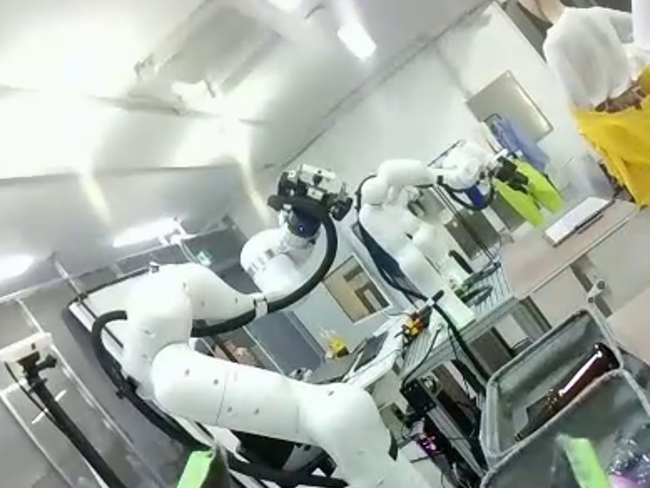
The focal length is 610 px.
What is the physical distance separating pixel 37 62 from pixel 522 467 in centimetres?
275.7

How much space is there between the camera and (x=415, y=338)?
255.6 cm

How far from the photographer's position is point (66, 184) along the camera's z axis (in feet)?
11.797

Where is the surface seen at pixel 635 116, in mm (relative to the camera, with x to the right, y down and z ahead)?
(1145, -501, 2032)

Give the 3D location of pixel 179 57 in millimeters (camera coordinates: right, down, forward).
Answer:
(-842, -1076, 3331)

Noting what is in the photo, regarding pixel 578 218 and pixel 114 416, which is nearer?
pixel 578 218

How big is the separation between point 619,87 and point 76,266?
3976 millimetres

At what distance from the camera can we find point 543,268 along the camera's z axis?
2354 mm

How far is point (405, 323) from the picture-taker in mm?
2853

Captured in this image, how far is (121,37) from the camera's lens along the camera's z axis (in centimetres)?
286.3

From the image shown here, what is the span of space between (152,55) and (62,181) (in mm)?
1007

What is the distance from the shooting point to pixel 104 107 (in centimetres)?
324.4

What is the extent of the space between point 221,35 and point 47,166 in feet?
4.141

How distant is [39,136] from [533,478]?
10.273 feet

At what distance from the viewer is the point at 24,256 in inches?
153.01

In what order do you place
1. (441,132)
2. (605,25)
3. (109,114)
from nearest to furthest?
1. (605,25)
2. (109,114)
3. (441,132)

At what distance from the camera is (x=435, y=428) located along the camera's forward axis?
2440 millimetres

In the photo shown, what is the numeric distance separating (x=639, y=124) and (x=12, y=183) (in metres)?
3.166

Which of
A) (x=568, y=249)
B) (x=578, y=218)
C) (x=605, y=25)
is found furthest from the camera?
(x=578, y=218)

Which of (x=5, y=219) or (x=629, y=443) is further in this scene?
(x=5, y=219)

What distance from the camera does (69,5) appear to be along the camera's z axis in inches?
95.48

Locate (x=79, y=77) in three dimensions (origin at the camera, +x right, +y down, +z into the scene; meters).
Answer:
(-1.269, -0.871, 2.896)

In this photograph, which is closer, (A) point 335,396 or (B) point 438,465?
(A) point 335,396
